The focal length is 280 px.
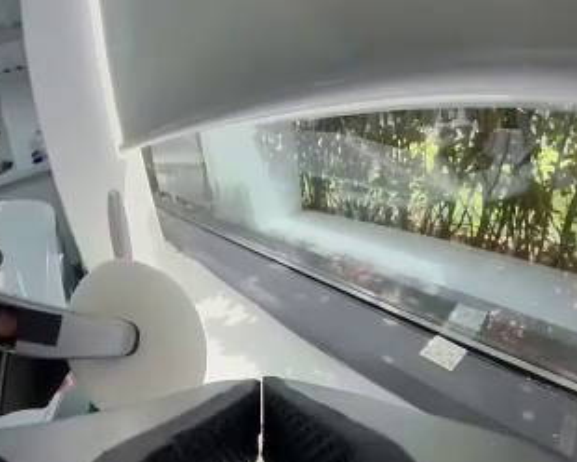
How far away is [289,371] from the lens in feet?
1.177

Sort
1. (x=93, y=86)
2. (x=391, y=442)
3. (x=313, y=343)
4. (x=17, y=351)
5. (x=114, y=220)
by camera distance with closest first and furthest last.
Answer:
(x=391, y=442), (x=17, y=351), (x=114, y=220), (x=313, y=343), (x=93, y=86)

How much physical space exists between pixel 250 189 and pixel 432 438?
0.802 metres

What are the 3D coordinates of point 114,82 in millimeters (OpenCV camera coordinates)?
(-376, -331, 513)

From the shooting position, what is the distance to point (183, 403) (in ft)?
0.259

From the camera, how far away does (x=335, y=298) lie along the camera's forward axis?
0.424 meters

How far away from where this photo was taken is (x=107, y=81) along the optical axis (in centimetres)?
54.5

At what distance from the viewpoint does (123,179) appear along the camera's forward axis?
2.049ft

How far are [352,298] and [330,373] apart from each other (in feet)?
0.388

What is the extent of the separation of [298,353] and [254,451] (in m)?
0.311

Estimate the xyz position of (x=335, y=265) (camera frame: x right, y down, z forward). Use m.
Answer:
(0.088, 0.063, 0.515)

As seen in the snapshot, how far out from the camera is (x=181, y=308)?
208mm

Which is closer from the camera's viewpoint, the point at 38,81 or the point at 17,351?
the point at 17,351

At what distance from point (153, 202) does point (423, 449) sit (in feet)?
2.451

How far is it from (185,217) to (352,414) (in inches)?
35.74

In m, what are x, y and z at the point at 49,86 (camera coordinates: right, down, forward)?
(-0.532, -0.336, 0.471)

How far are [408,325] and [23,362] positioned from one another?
40.2cm

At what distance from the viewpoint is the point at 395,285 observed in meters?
0.426

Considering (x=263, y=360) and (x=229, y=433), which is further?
(x=263, y=360)

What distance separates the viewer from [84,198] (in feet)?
1.871

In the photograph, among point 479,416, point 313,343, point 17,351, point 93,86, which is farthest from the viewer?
point 93,86

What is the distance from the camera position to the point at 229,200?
2.905ft
